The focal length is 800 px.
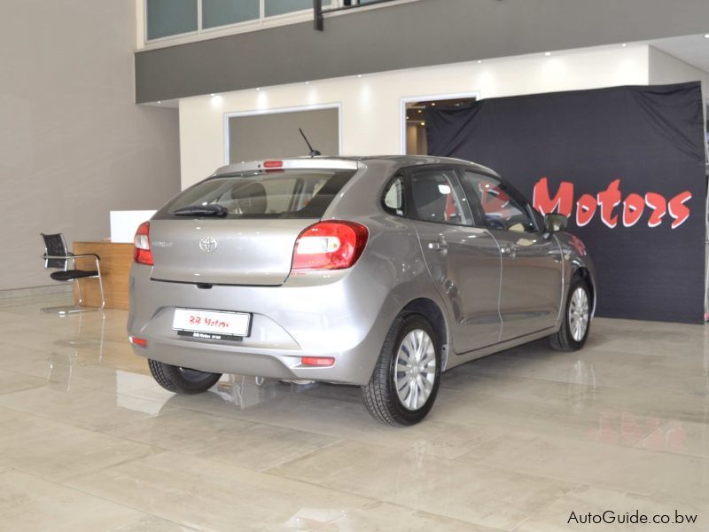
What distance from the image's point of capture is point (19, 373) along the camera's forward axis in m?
5.53

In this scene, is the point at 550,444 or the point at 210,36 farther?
the point at 210,36

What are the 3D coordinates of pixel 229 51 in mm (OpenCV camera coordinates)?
(-1830, -3123, 11672)

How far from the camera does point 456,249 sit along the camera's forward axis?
436cm

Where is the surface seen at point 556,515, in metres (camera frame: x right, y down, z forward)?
(0.72, 0.89, 2.86)

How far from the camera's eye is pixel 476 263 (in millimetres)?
4523

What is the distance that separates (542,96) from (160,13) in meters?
7.01

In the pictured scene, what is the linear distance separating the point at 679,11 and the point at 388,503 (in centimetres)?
661

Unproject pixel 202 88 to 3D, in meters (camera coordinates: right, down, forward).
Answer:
(-2.30, -2.69, 12.12)

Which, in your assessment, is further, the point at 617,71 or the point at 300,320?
the point at 617,71

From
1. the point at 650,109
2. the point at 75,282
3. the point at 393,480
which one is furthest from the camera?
the point at 75,282

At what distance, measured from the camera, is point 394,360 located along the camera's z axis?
3.86 m

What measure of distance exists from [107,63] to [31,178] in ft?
7.68

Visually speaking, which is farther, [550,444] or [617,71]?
[617,71]

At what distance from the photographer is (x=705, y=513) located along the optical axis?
287 cm

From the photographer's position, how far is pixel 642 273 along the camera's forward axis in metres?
8.07

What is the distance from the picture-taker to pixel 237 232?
3814mm

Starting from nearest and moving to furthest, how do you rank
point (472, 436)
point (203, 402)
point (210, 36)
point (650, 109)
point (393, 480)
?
point (393, 480), point (472, 436), point (203, 402), point (650, 109), point (210, 36)

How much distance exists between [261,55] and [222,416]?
26.0 feet

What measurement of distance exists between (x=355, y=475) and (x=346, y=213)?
3.92 ft

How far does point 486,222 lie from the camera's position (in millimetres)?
4840

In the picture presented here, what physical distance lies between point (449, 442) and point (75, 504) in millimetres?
1679

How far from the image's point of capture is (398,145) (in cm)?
1033
